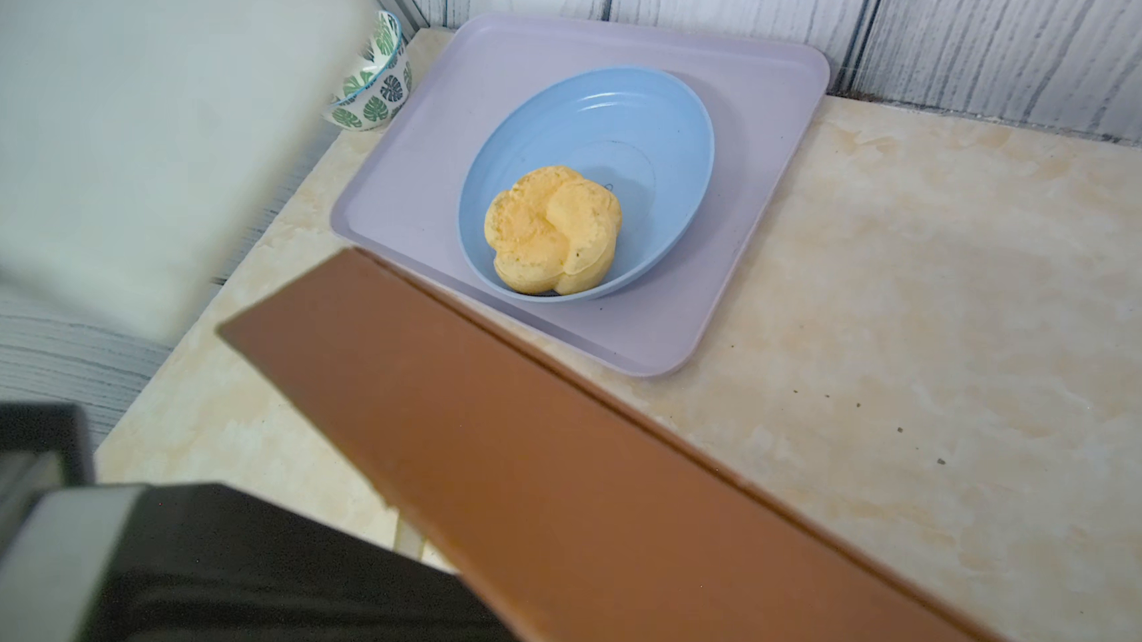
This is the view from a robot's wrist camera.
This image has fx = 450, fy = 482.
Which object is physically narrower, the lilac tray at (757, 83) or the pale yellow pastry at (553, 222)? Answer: the pale yellow pastry
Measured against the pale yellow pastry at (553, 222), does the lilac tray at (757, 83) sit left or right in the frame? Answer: right
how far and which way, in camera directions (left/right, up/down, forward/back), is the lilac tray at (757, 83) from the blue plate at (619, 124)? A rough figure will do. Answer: 103 millimeters right, then 20 millimeters up, then 18 millimeters back
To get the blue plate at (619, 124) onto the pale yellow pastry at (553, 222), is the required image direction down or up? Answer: down
